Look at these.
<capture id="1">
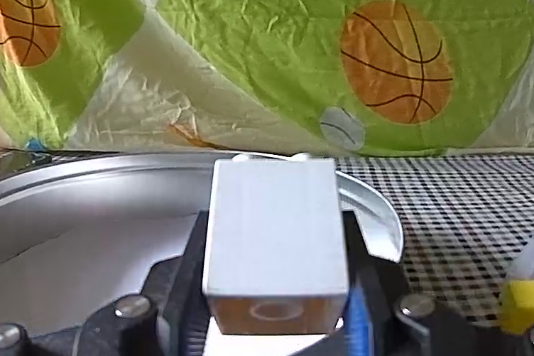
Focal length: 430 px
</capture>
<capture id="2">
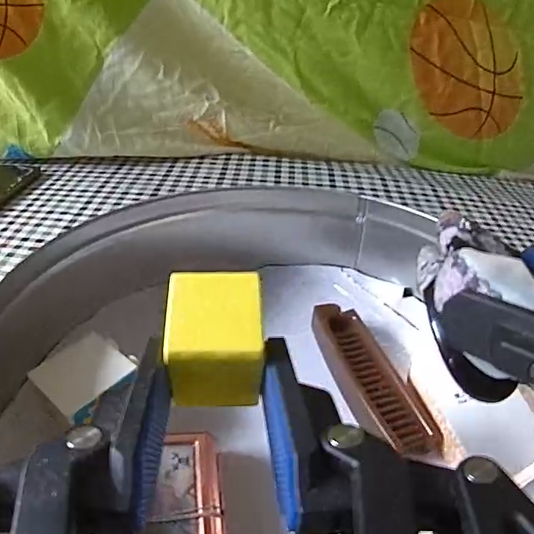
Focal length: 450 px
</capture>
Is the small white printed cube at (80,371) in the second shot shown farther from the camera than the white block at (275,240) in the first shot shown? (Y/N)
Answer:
Y
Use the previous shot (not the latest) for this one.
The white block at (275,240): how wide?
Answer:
About 1.2 inches
